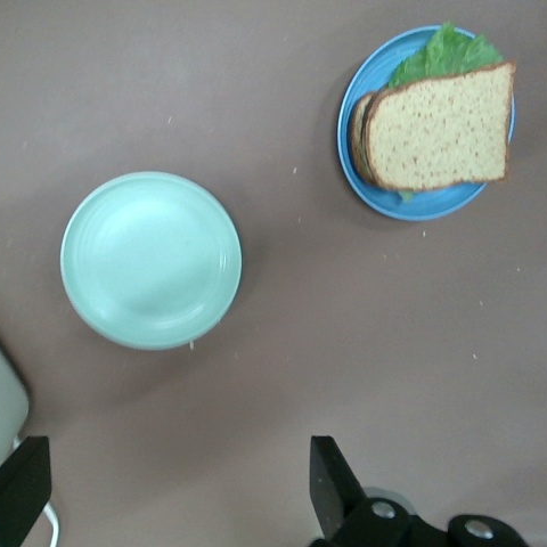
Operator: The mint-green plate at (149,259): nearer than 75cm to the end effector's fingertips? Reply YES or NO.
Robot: YES
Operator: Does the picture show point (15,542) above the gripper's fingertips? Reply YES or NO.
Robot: NO
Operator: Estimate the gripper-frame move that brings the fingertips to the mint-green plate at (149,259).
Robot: left 5.9cm, then up 5.4cm, then forward 34.7cm
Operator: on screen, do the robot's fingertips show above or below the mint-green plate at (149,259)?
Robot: below
